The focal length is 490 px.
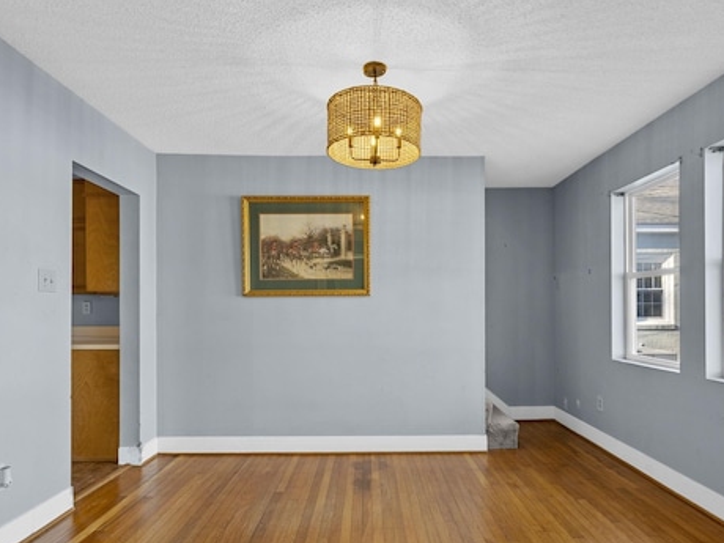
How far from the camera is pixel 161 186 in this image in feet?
14.4

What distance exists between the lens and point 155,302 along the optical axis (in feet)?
14.0

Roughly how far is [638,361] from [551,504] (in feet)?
5.08

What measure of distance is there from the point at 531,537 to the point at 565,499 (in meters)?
0.67

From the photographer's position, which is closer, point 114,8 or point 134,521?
point 114,8

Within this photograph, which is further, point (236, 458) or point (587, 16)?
point (236, 458)

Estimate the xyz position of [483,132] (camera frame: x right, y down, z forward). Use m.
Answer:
(0.94, -1.05, 3.84)

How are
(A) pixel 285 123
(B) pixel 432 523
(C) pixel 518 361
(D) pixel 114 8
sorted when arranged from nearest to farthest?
(D) pixel 114 8, (B) pixel 432 523, (A) pixel 285 123, (C) pixel 518 361

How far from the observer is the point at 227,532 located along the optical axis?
267cm

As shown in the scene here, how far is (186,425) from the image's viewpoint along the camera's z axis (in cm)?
422

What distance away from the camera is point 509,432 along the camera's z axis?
426 cm

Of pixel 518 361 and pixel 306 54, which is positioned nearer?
pixel 306 54

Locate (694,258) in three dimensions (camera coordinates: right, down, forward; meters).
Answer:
(2.11, -0.07, 3.12)

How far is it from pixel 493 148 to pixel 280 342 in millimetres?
2442

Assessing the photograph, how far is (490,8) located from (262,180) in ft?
8.39

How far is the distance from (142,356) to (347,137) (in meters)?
2.63

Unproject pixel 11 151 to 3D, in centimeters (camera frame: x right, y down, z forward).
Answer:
(-183, -62, 263)

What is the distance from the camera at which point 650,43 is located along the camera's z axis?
2580mm

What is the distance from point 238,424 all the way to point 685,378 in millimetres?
3398

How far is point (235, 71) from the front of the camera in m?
2.88

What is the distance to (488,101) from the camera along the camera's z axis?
3277mm

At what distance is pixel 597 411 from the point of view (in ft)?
14.4

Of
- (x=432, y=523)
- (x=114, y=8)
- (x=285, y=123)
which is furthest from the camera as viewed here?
(x=285, y=123)
